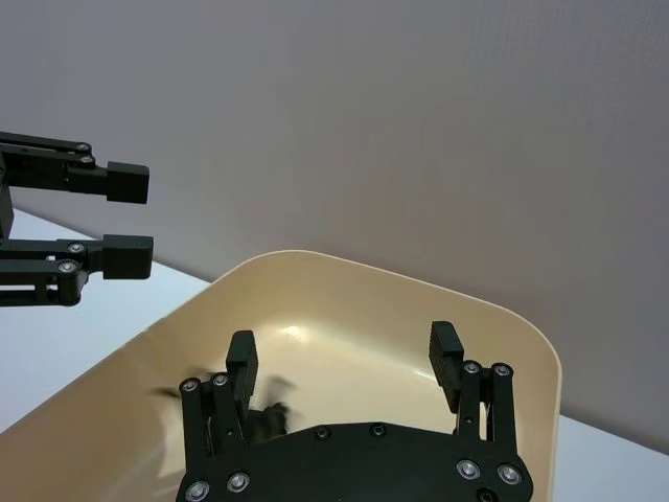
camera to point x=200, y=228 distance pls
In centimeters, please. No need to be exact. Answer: 44
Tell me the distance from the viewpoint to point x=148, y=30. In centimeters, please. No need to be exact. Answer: 34
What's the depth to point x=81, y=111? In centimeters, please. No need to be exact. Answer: 44
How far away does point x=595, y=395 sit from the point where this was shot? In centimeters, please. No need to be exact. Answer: 29
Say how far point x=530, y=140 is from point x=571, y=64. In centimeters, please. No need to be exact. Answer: 4
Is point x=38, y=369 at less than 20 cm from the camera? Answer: nope
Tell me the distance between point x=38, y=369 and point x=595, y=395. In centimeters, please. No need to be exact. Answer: 46
